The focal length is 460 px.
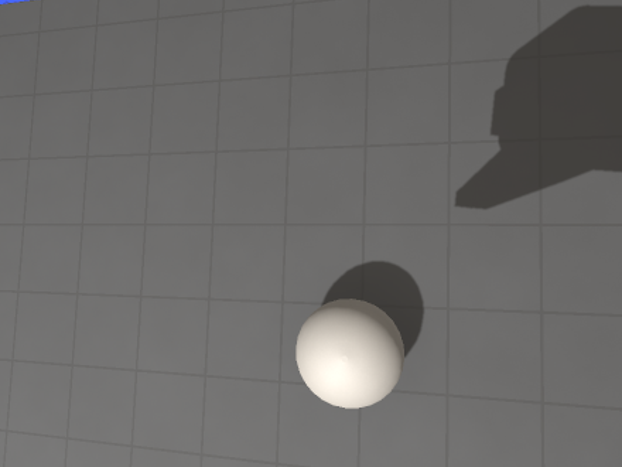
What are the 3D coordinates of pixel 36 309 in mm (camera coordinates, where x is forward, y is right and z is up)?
(310, -193, -53)

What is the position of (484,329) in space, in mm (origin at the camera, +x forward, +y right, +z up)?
(263, 96, -54)

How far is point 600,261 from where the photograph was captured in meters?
0.26

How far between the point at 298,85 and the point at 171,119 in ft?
0.29

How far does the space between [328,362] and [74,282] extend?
0.642 feet

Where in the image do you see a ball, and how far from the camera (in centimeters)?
[349, 353], 21.7 centimeters

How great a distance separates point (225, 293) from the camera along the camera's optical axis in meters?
0.29

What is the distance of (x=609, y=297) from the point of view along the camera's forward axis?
10.06 inches

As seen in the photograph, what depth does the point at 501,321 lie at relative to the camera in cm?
26.2

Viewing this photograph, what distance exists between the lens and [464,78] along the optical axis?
0.28 meters

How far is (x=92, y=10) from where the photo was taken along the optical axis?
33.5 cm

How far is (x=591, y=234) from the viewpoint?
0.858 feet

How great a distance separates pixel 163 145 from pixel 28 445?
0.23 m

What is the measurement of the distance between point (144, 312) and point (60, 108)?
0.16 m

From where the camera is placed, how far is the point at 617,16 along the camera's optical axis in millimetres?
276
